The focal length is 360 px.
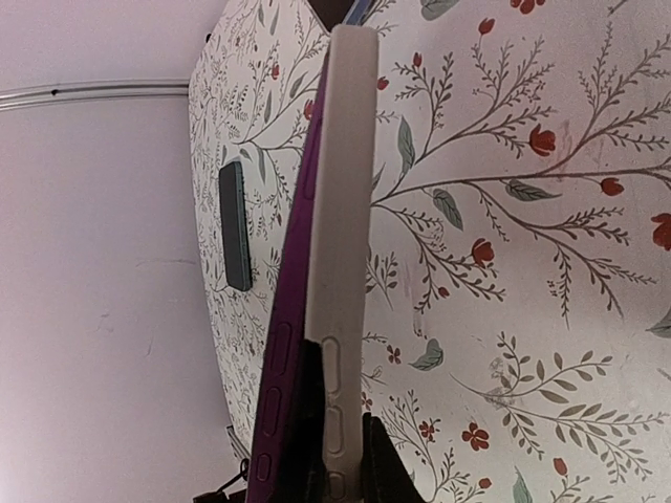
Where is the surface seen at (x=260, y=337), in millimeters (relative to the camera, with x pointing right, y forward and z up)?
(-88, 397, -101)

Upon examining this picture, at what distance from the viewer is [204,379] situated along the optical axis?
67.4 cm

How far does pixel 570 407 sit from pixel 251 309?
35.6 centimetres

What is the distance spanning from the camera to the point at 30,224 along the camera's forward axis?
491mm

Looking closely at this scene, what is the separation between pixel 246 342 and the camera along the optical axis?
44.2cm

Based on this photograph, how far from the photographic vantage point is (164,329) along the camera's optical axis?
0.634m

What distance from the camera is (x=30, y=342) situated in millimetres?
481

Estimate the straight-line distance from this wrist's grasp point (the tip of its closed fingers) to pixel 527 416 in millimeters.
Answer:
90

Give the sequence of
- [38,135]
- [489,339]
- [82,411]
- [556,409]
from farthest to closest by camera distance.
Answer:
[82,411] → [38,135] → [489,339] → [556,409]

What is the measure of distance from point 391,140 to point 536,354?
12.5 cm

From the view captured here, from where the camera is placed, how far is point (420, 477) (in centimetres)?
19.0

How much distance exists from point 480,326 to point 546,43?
120 millimetres

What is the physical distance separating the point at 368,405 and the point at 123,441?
25.03 inches

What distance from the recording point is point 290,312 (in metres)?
0.073

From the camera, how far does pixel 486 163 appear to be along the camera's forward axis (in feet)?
0.444

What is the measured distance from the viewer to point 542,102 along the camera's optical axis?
0.109m

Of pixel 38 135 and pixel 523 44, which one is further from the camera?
pixel 38 135

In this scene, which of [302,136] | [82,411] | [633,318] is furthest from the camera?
[82,411]

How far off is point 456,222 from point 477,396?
83 mm

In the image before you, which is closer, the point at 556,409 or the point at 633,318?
the point at 633,318

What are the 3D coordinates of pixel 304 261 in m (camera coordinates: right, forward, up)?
(-0.007, 0.074, -0.002)

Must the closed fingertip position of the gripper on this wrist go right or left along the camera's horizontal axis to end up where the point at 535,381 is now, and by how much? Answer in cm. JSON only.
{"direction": "right", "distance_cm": 8.0}

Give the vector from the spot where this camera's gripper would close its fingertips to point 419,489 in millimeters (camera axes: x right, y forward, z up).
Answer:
(52, 99, -104)

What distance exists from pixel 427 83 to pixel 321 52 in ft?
0.340

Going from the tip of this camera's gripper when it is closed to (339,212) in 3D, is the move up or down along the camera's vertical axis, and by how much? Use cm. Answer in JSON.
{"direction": "up", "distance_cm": 6.0}

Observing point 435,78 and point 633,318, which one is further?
point 435,78

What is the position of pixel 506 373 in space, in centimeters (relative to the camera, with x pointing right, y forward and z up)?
(7.4, 13.7, -5.4)
